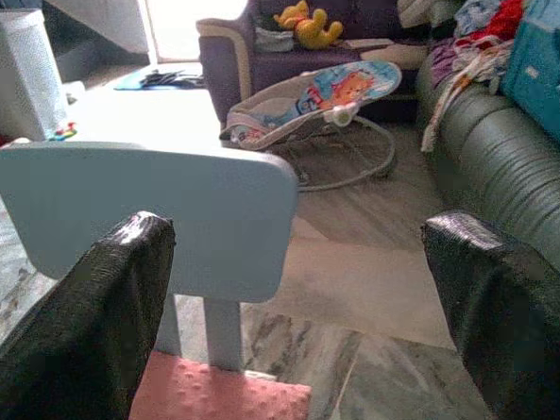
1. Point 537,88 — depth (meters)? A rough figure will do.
Around 0.87 meters.
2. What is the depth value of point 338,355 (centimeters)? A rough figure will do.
Around 91 centimeters.
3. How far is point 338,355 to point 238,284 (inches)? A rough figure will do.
Around 22 inches.
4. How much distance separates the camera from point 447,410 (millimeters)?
Around 812 millimeters.
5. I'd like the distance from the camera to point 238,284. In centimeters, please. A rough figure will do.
Around 44 centimeters.
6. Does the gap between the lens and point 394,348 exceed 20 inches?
Yes.
